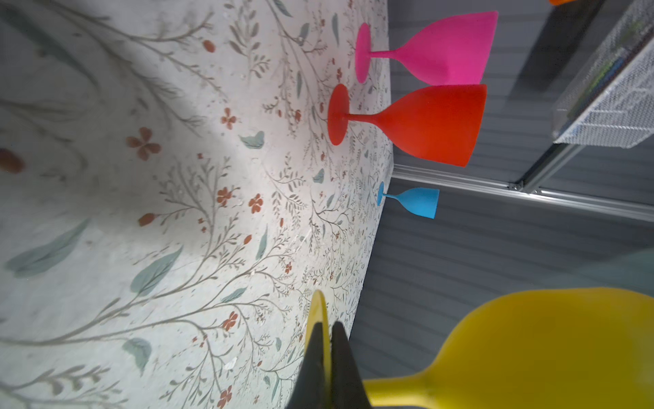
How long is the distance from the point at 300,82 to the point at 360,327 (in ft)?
2.565

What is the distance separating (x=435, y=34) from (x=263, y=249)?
0.323 meters

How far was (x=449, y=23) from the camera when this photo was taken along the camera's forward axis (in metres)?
0.287

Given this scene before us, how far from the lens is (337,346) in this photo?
7.8 cm

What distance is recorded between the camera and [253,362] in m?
0.243

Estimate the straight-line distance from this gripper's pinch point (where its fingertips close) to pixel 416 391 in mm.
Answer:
45

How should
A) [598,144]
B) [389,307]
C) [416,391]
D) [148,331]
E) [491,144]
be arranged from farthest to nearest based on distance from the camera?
[389,307], [491,144], [598,144], [148,331], [416,391]

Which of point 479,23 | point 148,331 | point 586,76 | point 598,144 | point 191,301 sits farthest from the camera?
point 598,144

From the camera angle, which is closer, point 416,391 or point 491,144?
point 416,391

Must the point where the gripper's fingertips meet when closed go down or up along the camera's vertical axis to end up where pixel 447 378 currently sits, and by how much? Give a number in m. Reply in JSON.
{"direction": "down", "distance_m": 0.017}

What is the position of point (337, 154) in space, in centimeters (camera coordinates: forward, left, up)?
(34.6, -1.6, 7.1)

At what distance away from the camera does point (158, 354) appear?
0.463ft

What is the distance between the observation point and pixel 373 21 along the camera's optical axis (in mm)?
375

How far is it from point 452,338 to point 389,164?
0.727 metres

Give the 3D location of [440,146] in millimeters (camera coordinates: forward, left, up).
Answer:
(250, -123, 60)

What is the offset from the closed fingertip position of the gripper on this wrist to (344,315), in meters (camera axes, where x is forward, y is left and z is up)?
(0.508, -0.046, -0.221)

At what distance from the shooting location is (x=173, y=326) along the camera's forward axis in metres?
0.147

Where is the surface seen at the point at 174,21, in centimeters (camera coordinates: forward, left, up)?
(11.4, 7.6, 8.6)

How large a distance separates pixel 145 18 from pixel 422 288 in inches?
34.29

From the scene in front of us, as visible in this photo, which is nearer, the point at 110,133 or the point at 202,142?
the point at 110,133

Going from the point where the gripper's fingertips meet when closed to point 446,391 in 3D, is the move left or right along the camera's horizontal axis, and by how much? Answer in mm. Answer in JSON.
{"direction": "right", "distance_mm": 50}

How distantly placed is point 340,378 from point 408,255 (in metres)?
0.835

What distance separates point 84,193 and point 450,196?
967 millimetres

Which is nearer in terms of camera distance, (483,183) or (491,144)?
(491,144)

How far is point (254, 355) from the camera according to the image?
9.54 inches

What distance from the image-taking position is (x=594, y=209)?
0.724m

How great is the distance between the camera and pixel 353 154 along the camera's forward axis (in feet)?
1.358
